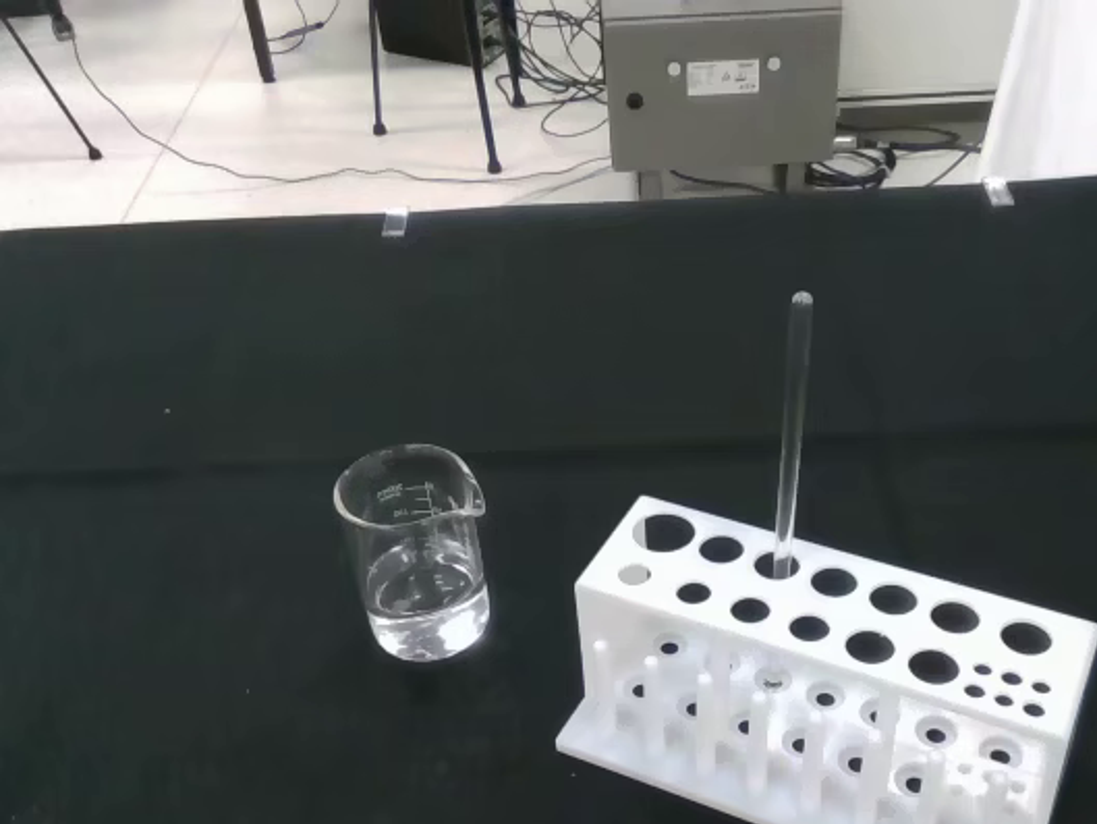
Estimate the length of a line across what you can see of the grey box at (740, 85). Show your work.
Physical size ≈ 43.5 cm
Edge pixels: (608, 85), (836, 85)
Apparent size = 836 - 608 = 228 px
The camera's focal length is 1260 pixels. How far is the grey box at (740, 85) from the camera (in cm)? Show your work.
Depth = focal length · physical size / apparent size = 1260 · 43.5 / 228 = 240.4 cm
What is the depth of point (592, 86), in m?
3.059
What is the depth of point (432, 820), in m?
0.597
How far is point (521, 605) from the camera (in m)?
0.704
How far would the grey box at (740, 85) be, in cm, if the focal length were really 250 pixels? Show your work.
Depth = focal length · physical size / apparent size = 250 · 43.5 / 228 = 47.7 cm
